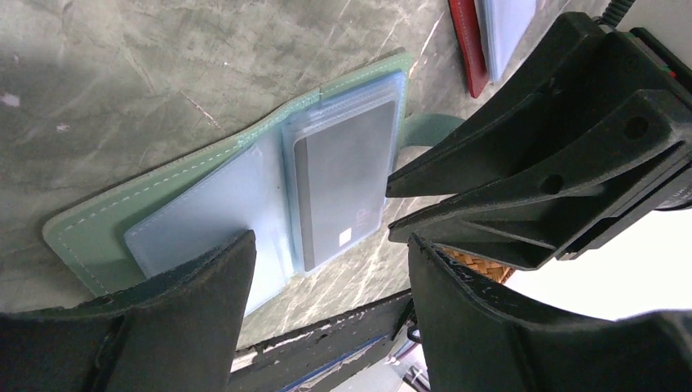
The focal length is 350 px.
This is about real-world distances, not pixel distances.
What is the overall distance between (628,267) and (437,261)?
744mm

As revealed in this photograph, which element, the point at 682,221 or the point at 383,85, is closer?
the point at 383,85

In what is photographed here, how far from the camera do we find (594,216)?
0.476ft

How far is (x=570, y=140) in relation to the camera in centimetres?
16.4

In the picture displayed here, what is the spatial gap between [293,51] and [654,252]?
78.1 cm

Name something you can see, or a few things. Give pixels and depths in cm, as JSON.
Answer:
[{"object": "red-edged holder", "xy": [467, 42], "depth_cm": 20.5}, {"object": "grey credit card", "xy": [342, 185], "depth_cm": 16.9}]

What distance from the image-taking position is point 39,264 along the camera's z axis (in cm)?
10.0

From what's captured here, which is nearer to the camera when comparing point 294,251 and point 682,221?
point 294,251

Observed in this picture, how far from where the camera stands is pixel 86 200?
100 mm

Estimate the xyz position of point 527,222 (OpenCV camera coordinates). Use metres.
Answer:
(0.089, 0.012, 0.171)

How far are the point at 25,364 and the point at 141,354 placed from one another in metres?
0.022

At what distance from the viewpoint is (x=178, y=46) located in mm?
97

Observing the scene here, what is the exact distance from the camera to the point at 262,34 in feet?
0.374

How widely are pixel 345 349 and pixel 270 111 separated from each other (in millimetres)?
297

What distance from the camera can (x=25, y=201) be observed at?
0.089 metres

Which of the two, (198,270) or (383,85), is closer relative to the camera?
(198,270)

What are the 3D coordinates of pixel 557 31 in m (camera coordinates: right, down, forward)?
(0.093, -0.073, 0.153)

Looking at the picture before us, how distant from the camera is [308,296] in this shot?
23.9cm
